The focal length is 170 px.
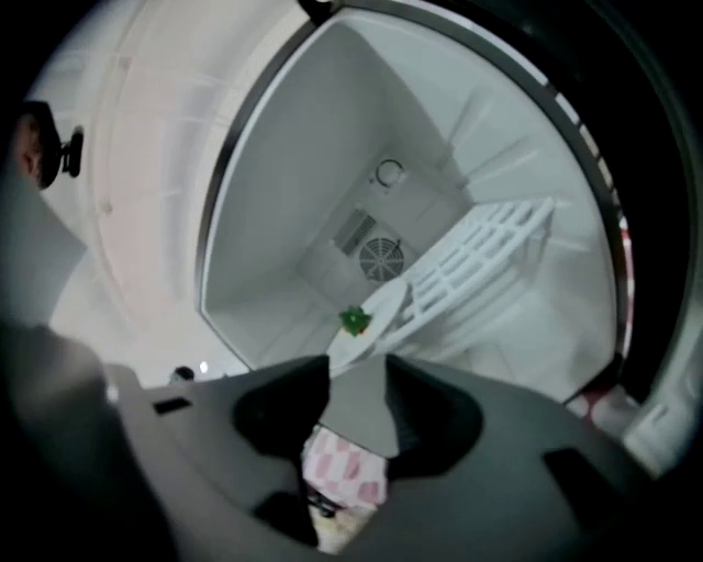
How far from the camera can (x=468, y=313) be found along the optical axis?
285 mm

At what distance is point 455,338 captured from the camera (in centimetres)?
30.8

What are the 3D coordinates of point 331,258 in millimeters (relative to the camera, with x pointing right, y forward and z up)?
(-48, 331, 39)

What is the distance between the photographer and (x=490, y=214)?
141 millimetres

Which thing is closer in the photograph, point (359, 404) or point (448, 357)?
point (359, 404)

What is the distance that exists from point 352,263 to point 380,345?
20.0 centimetres

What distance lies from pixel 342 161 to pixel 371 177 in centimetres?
7.3

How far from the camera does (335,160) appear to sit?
184 mm

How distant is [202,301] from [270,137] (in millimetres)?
224

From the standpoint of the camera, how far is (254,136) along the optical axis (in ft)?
0.289

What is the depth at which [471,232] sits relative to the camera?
6.28 inches

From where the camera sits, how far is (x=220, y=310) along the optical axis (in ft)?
0.696

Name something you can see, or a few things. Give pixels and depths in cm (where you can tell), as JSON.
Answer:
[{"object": "round fan grille", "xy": [380, 260], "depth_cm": 28.9}, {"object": "white wire shelf", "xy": [475, 258]}]

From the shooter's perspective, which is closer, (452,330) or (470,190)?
(470,190)

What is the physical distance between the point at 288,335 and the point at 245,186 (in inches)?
9.18

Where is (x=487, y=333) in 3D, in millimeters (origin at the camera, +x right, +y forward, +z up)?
(259, 265, -109)

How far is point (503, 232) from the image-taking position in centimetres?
10.1

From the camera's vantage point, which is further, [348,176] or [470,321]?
[470,321]
